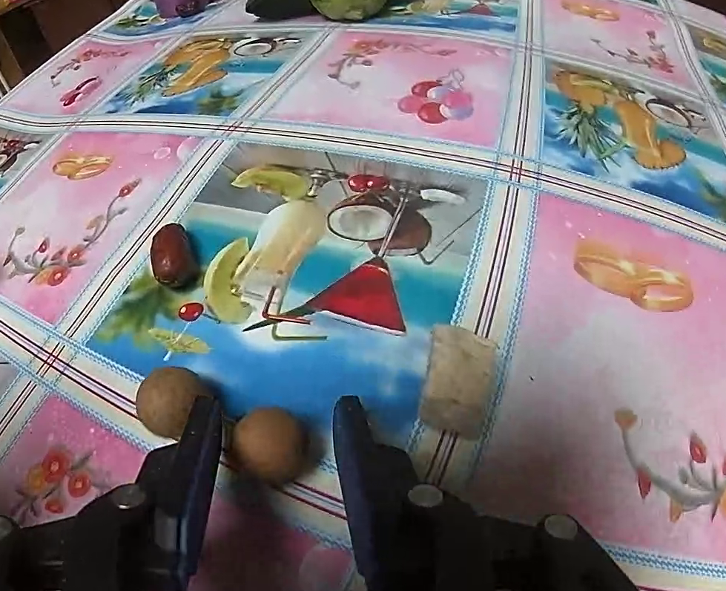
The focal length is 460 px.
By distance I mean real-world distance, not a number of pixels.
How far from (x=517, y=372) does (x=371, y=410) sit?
1.83 inches

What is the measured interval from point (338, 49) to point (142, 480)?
0.925ft

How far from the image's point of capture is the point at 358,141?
8.10 inches

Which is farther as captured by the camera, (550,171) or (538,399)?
(550,171)

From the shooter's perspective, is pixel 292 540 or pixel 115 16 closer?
pixel 292 540

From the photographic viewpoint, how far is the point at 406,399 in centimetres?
13.1

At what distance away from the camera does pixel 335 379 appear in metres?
0.137

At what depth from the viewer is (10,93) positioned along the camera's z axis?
30.4 cm

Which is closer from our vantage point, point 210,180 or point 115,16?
point 210,180

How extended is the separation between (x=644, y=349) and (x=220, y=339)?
0.145m

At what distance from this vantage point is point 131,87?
11.04 inches

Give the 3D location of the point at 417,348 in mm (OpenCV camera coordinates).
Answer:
(17, 16, 141)

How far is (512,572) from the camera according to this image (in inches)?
2.69

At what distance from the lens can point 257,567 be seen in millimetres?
103

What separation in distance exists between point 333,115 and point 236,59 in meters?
0.119

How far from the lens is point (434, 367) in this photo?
0.112 m

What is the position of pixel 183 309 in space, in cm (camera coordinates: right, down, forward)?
(-6.4, 0.5, 15.5)
